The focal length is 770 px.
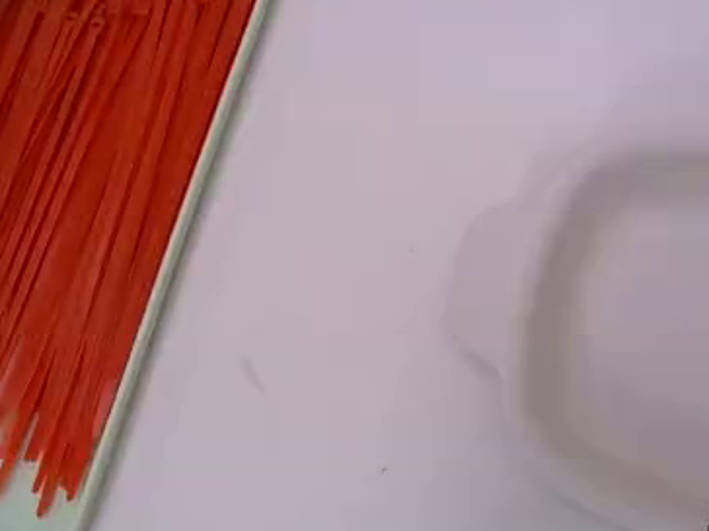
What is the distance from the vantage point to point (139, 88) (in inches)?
15.07

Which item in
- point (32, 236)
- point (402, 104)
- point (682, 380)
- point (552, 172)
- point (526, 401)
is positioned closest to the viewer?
point (526, 401)

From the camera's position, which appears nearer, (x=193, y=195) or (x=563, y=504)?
(x=563, y=504)

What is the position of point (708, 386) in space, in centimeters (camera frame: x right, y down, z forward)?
(13.3, 4.6, 29.1)

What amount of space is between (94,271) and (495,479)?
0.208m

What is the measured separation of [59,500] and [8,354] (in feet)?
0.251

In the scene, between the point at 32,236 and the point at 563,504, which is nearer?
the point at 563,504

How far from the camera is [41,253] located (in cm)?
37.4

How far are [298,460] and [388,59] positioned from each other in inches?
7.44

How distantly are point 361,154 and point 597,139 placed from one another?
10.3 cm

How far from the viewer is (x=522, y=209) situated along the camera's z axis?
0.940 feet

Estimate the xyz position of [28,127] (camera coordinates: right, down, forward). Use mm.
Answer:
(-171, -72, 394)

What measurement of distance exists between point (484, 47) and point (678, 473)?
199 mm

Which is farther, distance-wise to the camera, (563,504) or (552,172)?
(552,172)

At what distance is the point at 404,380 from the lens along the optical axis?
32.2cm

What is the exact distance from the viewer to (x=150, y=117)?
0.378 m

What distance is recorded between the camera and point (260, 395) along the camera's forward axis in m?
0.336

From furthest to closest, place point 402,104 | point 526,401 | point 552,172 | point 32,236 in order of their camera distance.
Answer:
point 32,236 > point 402,104 > point 552,172 > point 526,401

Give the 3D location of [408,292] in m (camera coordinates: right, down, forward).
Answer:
(0.023, 0.012, 0.332)

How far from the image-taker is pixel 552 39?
1.134 feet

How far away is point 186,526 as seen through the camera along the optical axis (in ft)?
1.080

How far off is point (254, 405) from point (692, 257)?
0.191 m

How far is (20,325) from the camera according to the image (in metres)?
0.369
